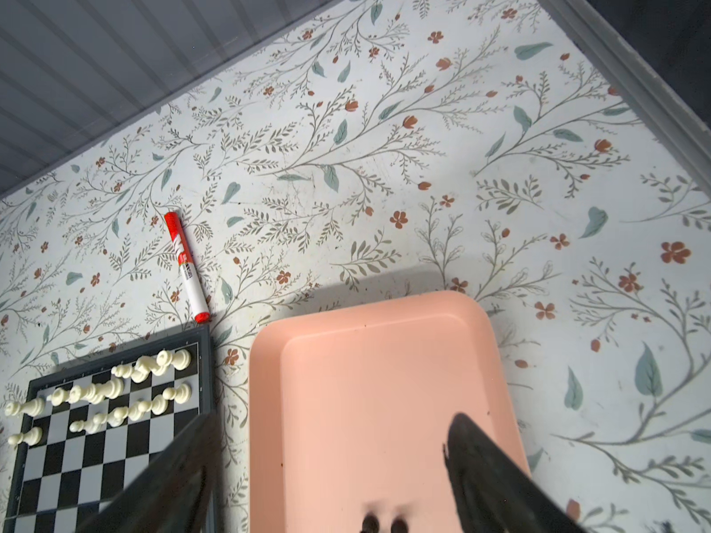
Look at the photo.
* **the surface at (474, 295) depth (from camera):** 25 cm
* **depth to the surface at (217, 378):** 29 cm
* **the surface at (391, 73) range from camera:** 34 cm
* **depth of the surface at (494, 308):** 25 cm
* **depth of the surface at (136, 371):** 28 cm
